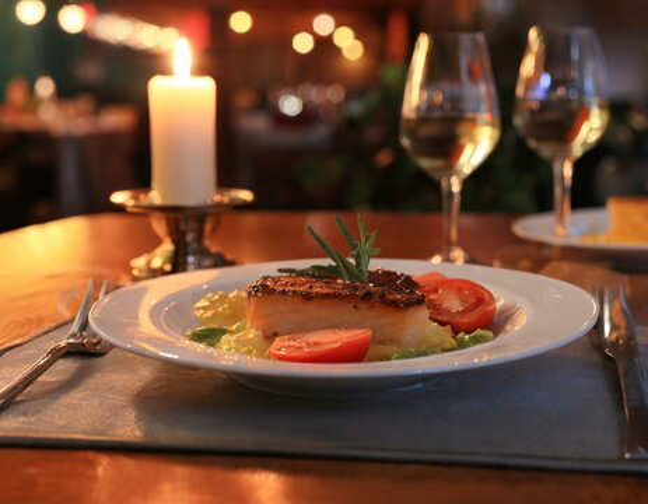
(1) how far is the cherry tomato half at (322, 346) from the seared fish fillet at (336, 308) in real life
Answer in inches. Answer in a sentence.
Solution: In the real scene, the seared fish fillet at (336, 308) and the cherry tomato half at (322, 346) are separated by 1.1 in, point to point.
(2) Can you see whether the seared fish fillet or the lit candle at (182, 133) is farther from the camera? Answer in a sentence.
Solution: Depth comparison of the seared fish fillet and the lit candle at (182, 133): the farther is the lit candle.
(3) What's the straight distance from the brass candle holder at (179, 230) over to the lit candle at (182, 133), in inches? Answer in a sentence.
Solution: The segment joining the brass candle holder at (179, 230) and the lit candle at (182, 133) has a length of 3.5 in.
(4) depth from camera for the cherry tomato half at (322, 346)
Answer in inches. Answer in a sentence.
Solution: The cherry tomato half at (322, 346) sits 33.3 in from the camera.
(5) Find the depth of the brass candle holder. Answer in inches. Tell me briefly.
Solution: The depth of the brass candle holder is 49.3 in.
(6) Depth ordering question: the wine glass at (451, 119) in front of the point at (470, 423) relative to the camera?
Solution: No
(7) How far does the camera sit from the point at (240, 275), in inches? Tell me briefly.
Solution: The depth of the point at (240, 275) is 42.0 in.
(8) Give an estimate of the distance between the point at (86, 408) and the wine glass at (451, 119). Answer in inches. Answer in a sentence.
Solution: As the crow flies, the point at (86, 408) to the wine glass at (451, 119) is 21.7 in.
